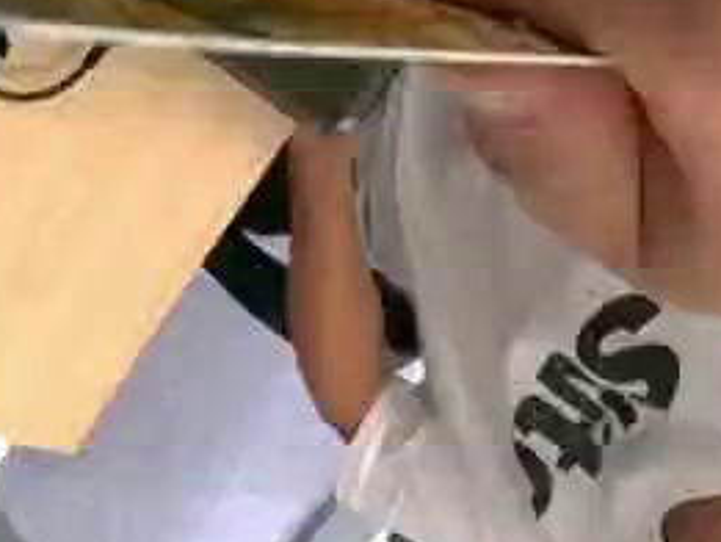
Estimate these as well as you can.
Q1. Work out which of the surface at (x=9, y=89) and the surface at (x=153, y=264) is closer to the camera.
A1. surface at (x=9, y=89)

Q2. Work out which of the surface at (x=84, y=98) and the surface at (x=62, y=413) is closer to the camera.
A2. surface at (x=84, y=98)

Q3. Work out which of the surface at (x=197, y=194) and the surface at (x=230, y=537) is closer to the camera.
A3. surface at (x=197, y=194)

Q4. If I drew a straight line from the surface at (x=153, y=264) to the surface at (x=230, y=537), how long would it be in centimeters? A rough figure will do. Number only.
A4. 254

